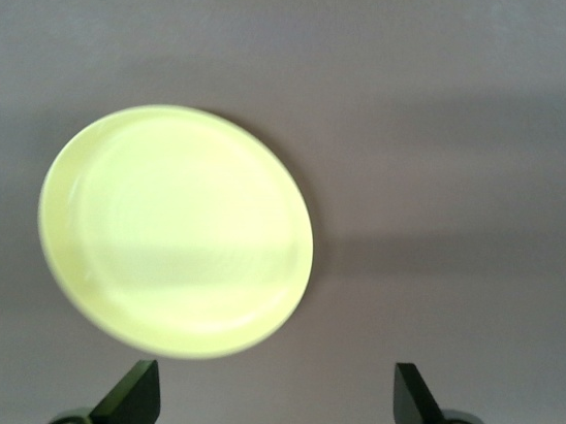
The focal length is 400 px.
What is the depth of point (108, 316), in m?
0.303
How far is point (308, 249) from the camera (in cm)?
27.6
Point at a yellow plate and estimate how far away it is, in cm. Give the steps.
Position in the image: (175, 226)
Opposite edges: (40, 232), (311, 232)
Size in the image = 311 − 40 = 271 px
Physical size ≈ 18.7 cm
Distance from the camera = focal length × physical size ÷ size in the image = 400 × 18.7 ÷ 271 = 27.6 cm
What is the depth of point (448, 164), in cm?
26.3
